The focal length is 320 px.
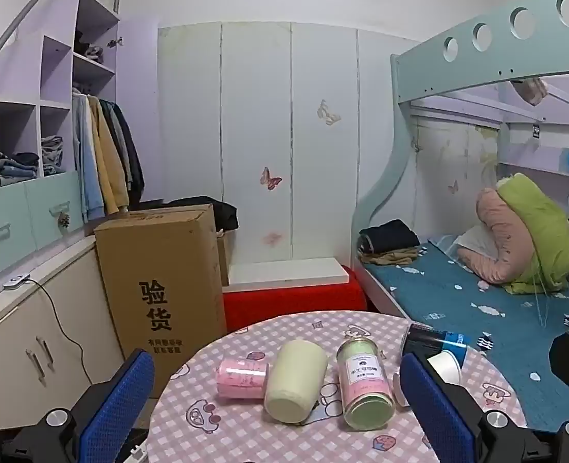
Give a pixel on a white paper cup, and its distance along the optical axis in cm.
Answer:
(447, 367), 37.4 cm

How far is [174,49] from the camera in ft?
5.162

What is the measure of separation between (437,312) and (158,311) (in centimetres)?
115.5

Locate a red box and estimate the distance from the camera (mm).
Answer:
(292, 298), 1606 mm

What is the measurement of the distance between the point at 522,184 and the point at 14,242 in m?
2.291

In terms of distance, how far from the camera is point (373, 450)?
0.317 metres

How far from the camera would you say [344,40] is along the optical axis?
1673 mm

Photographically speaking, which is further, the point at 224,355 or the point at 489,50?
the point at 489,50

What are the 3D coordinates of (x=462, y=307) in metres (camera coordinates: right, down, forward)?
(0.787, 0.316, 1.205)

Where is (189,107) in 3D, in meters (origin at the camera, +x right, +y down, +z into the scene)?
(-0.540, -0.726, 1.677)

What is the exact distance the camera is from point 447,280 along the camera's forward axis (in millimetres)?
1473

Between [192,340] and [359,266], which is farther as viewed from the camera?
[359,266]

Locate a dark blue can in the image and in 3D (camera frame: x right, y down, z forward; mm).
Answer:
(437, 339), at (252, 171, 452)

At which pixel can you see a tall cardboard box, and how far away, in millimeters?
(164,288), 1151 millimeters

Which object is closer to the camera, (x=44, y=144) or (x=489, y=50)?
(x=489, y=50)

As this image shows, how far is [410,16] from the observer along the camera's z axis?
5.447ft

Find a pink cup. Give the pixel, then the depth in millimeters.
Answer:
[241, 380], 406 millimeters

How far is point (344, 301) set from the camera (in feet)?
5.426

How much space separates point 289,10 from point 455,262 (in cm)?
183.1

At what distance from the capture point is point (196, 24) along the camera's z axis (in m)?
1.552

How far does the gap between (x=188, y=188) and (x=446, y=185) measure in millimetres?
1679

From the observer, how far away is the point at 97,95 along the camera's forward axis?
4.868 ft

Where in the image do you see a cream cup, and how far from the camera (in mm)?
(295, 380), 379 mm
